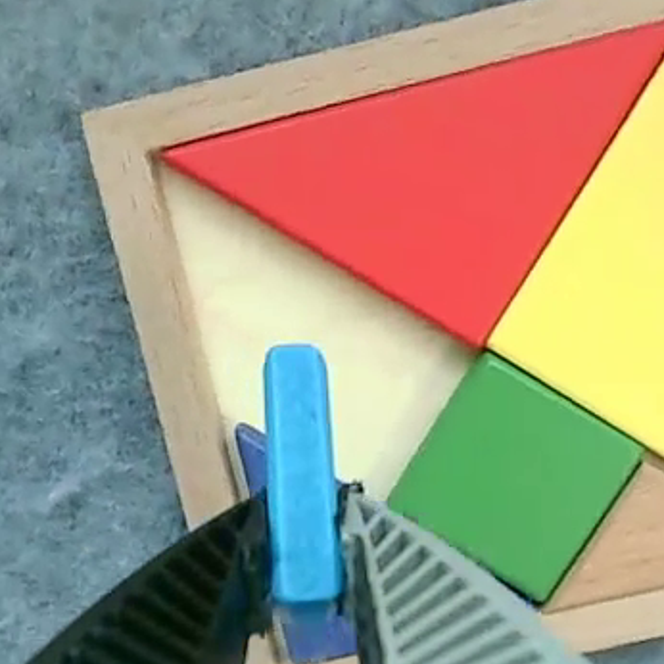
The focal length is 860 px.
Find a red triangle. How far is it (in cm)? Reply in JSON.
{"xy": [451, 171], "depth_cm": 15.7}
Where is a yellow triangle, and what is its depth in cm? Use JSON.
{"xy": [653, 279], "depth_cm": 15.8}
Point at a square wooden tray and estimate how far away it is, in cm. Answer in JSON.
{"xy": [131, 260], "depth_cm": 16.1}
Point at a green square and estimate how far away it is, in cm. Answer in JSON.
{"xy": [517, 476], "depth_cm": 16.2}
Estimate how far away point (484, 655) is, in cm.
9.4
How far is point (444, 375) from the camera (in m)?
0.168
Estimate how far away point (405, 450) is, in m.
0.170
